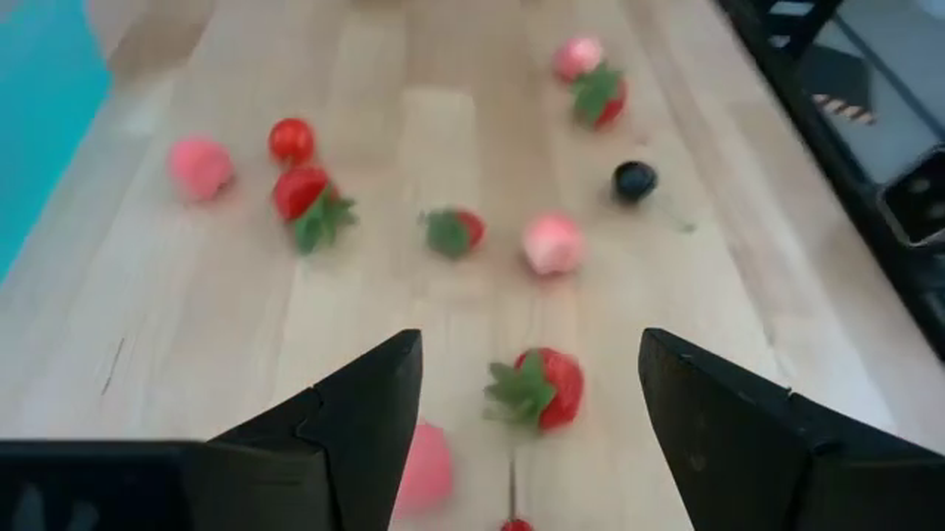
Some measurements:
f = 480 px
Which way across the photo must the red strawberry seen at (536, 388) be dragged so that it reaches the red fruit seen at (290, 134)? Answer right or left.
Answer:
left
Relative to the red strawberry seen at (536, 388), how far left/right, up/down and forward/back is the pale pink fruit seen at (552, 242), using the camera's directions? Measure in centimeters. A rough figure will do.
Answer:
right: 1, up: 6, forward: 5
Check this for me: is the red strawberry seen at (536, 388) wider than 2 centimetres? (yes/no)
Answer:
Yes
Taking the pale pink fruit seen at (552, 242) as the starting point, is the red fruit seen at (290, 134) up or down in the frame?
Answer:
up
